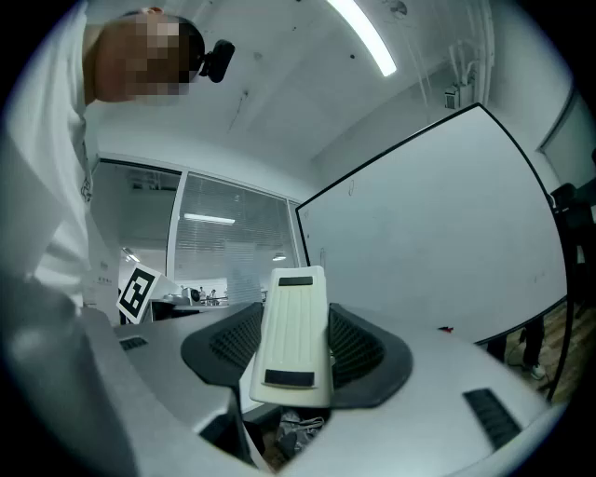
distance from camera to the eraser at pixel (291,326)?
1. 43 mm 2. 90 mm 3. 21 mm 4. 10 mm
Answer:
2. 90 mm
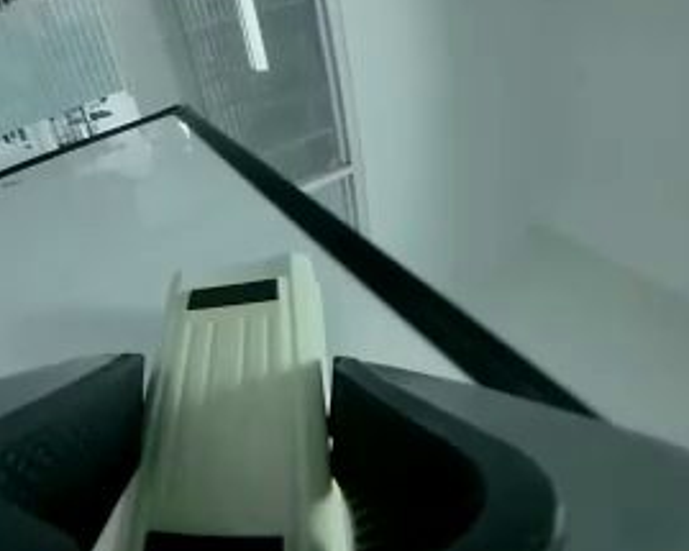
distance from camera to the eraser at pixel (226,447)?
1. 56 mm 2. 91 mm
Answer:
2. 91 mm
